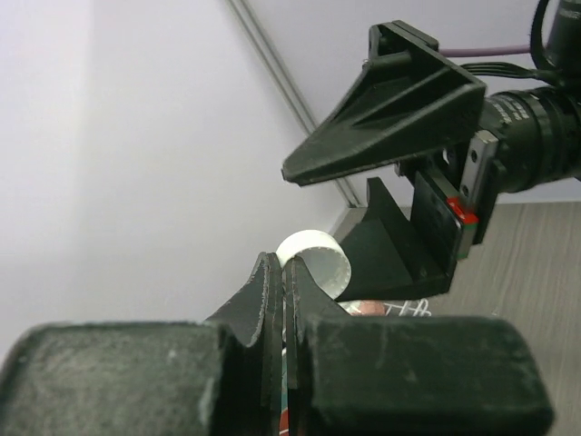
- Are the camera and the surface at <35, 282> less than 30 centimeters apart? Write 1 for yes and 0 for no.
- 0
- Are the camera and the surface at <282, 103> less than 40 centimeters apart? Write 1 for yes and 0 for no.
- 0
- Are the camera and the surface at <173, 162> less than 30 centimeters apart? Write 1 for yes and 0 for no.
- 0
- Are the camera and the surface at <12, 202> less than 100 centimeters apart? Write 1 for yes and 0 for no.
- 1
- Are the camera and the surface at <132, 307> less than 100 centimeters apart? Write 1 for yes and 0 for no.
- 1
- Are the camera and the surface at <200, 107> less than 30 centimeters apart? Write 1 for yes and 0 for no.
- 0
